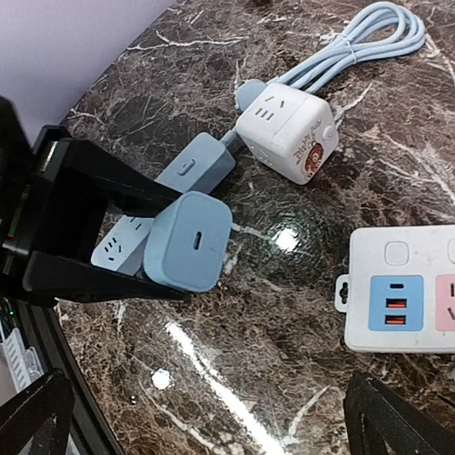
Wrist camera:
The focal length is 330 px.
Q1. fingers -> the light blue plug located at column 185, row 251: lateral, vertical, depth in cm?
A1. left 1.1, up 1.9, forward 5.7

Q2. Gripper needs to face the light blue power strip located at column 204, row 163. What's the shift across and up/down in cm?
A2. left 0.6, up 1.6

Q3. Along the direction of approach, how far does the light blue power strip located at column 204, row 163 lie ahead of the tips in cm? Leave out the unit.
A3. 22.3

